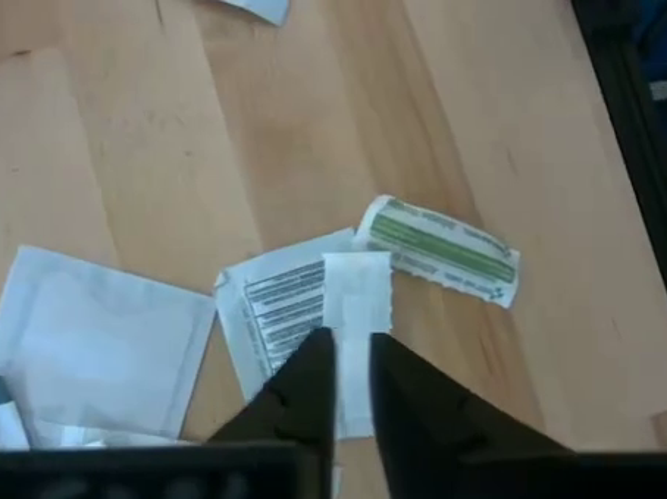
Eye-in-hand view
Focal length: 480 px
Question: If the green-striped strip near (440, 251) were pushed directly toward the centre of the photo, which way would it move in the image, left or right?
Answer: left

Question: Seen from the wrist camera, should the robot steer its gripper right or left to retreat from the plain white packet near (97, 345)?
Answer: right

Question: Starting your eye at the plain white packet near (97, 345) in the image and moving it to the green-striped strip near (440, 251), does your gaze move right or left?
Answer: right

